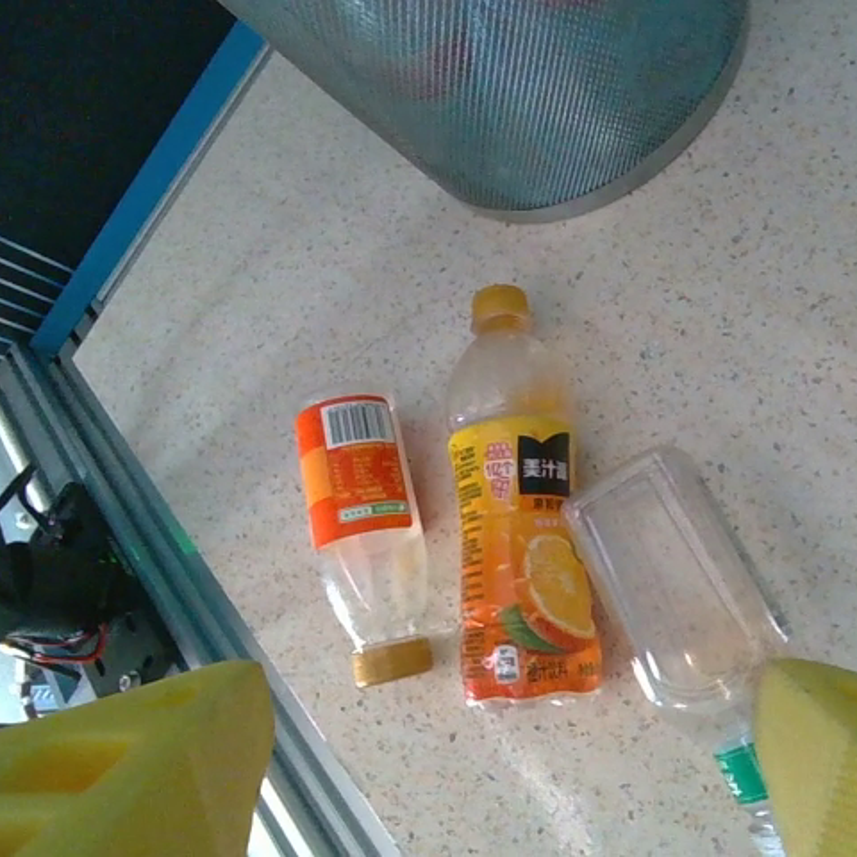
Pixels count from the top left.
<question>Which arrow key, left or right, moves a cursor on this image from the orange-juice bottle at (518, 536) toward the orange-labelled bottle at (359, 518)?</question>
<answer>left</answer>
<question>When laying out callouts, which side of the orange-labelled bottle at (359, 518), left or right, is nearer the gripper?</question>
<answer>right</answer>
